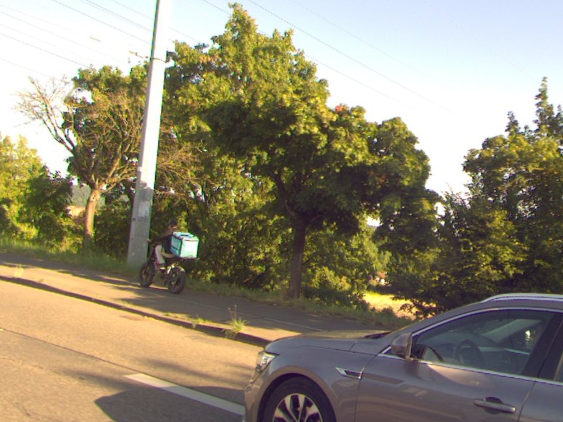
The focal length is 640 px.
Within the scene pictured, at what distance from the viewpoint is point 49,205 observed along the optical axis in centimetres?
2787

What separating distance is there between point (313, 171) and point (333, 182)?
5.20 feet

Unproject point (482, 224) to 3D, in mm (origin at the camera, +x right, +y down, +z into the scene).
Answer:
(5605, 328, 17254)

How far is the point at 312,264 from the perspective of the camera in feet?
81.9

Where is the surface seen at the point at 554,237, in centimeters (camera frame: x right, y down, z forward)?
(720, 62, 1599)

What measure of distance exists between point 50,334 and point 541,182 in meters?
9.57

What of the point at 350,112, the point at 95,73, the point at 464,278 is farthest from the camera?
the point at 95,73

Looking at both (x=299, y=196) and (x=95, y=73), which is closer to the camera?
(x=299, y=196)

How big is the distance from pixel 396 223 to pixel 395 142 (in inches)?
64.4

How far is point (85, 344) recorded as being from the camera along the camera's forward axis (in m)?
8.49

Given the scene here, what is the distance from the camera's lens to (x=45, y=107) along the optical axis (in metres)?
19.3

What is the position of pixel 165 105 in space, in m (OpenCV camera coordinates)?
(-3.58, -3.22, 22.02)

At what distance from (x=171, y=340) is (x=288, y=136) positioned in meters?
6.21

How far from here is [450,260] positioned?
1730 centimetres

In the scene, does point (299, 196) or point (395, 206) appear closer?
point (395, 206)

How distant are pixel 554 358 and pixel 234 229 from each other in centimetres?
1698

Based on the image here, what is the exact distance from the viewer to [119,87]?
81.1 feet

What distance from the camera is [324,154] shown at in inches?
552

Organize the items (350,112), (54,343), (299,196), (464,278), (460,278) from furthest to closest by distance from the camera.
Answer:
(460,278) → (464,278) → (299,196) → (350,112) → (54,343)

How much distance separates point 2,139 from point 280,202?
7100 centimetres

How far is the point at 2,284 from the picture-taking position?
14619 millimetres

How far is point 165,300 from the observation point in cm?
1362

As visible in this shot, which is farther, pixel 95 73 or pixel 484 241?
pixel 95 73
